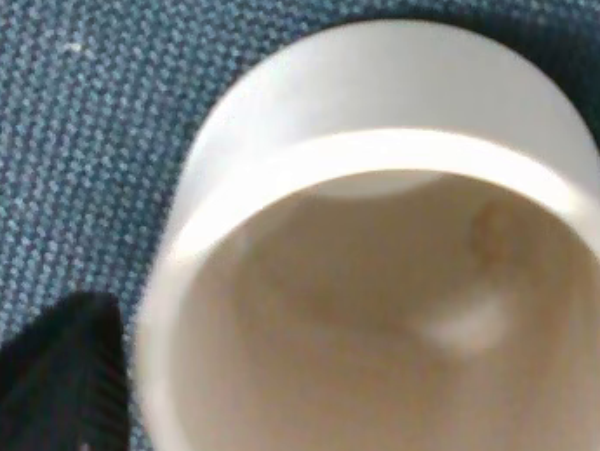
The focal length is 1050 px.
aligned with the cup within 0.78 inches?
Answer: yes
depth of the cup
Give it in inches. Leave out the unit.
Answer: 6
